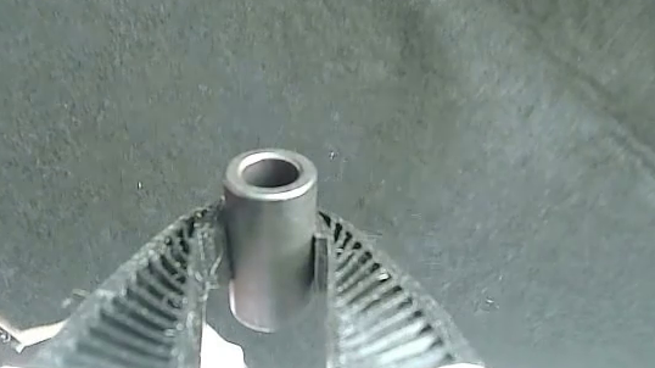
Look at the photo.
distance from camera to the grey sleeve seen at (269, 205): 0.107 m
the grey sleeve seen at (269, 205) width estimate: 0.018 m
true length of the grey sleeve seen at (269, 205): 0.043 m
